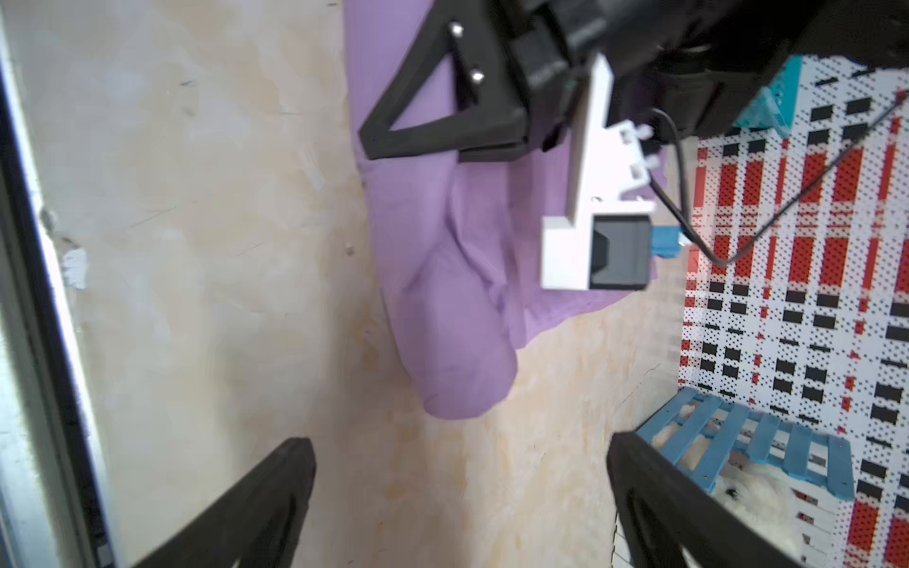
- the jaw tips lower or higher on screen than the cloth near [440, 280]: lower
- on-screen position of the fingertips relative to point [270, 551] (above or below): above
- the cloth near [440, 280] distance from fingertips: 9 centimeters
